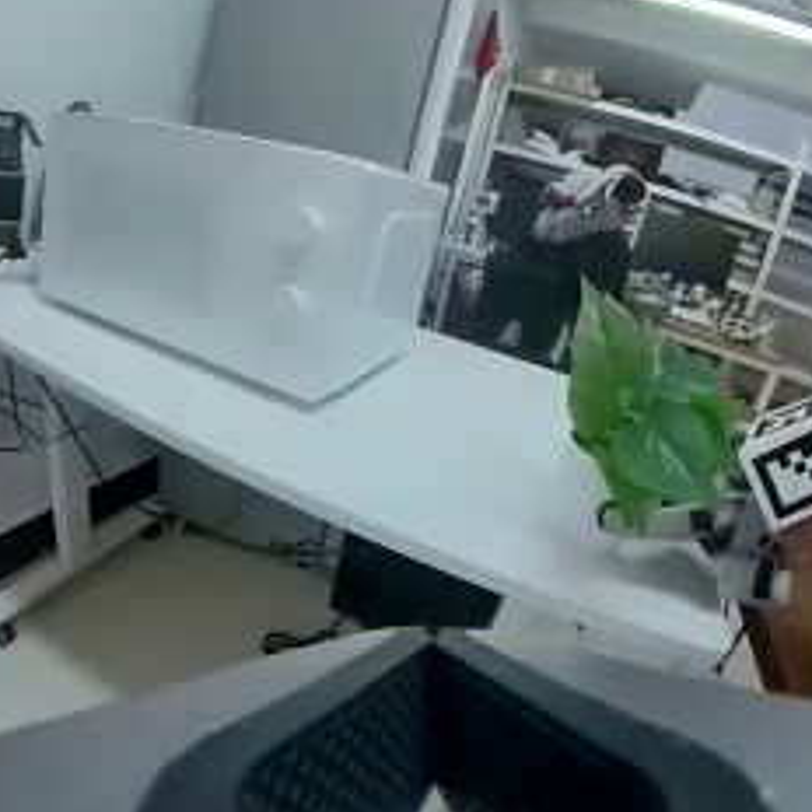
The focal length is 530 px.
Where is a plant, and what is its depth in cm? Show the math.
Pixel: (656, 407)
Edge pixels: (581, 295), (704, 503)
Size in the image = sqrt((704 - 581)^2 + (503 - 295)^2) = 242 px
Real size: about 17.1 cm
Depth = focal length * real size / size in the image = 530 * 17.1 / 242 = 37.5 cm
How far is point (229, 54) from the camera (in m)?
1.026
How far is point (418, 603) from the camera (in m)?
1.158
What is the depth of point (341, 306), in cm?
50.6
